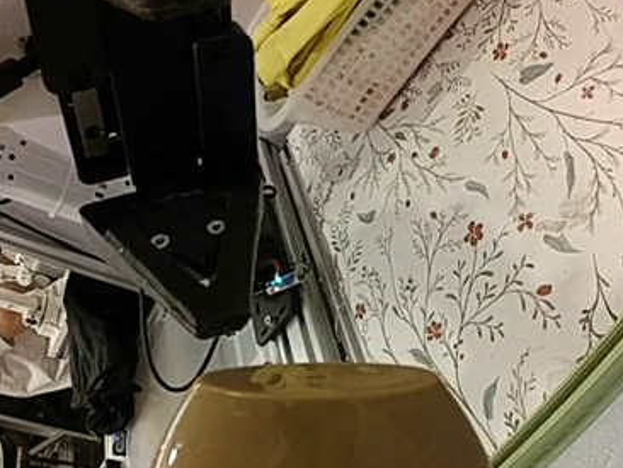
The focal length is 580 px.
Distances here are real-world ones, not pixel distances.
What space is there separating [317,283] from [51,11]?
444 mm

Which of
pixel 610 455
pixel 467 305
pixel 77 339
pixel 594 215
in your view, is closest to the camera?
pixel 610 455

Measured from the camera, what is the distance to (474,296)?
1.302 ft

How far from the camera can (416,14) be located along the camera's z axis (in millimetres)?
491

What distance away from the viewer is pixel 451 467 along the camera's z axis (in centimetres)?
7.5

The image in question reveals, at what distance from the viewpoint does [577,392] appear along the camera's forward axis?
0.604ft

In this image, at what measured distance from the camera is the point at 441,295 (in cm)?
42.4

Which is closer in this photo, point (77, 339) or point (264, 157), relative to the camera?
point (264, 157)

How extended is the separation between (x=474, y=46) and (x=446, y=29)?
0.131 ft

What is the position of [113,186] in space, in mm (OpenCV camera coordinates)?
(-75, -18, 210)

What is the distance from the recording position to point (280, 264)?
62.1 centimetres

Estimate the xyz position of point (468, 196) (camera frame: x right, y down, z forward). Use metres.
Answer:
(0.121, -0.029, 0.436)

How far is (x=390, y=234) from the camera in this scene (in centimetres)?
49.8

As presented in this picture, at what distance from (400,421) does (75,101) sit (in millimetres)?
152

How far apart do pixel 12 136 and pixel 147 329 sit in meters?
0.53

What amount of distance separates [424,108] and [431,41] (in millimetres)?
67

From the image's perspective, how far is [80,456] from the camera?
9.407 ft

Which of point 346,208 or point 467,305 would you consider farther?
point 346,208

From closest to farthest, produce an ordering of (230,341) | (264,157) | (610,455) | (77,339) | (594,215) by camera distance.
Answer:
1. (610,455)
2. (594,215)
3. (230,341)
4. (264,157)
5. (77,339)

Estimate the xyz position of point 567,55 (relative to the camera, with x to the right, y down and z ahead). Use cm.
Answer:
(19.2, -13.6, 39.5)

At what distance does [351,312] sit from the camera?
50.5cm

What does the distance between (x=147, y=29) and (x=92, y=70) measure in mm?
21

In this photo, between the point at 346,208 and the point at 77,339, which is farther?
the point at 77,339
